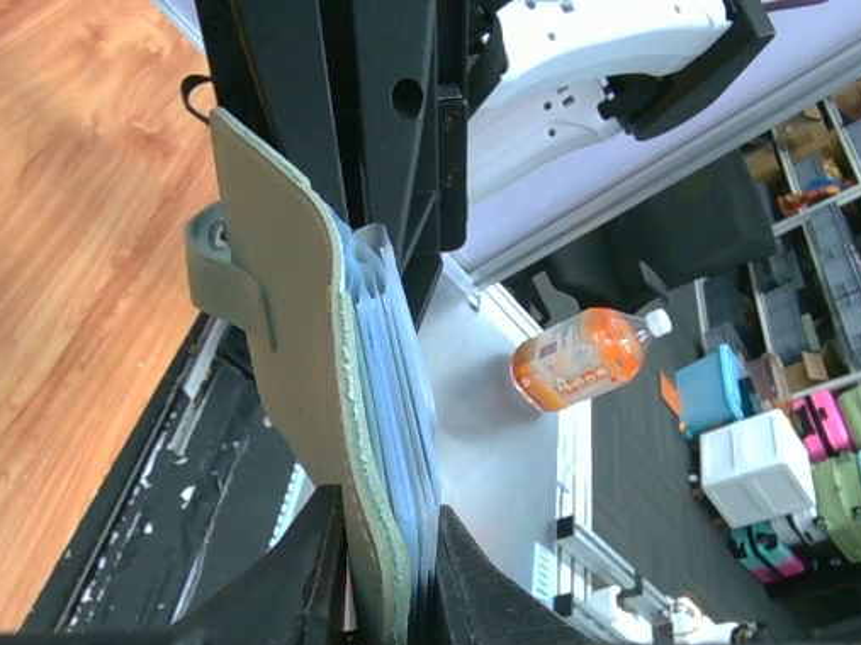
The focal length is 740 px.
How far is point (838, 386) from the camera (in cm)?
432.1
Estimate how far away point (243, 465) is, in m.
0.588
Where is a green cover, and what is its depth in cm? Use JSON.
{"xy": [848, 521], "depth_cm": 376.1}
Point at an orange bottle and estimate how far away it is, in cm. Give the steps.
Pixel: (583, 357)
Edges: (520, 389), (668, 315)
Apparent span = sqrt((668 - 520)**2 + (389 - 315)**2) = 165 px
Real span ~ 20.5 cm
Distance from the camera = focal length * real span / apparent span = 740 * 20.5 / 165 = 91.9 cm
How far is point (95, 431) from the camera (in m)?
0.507
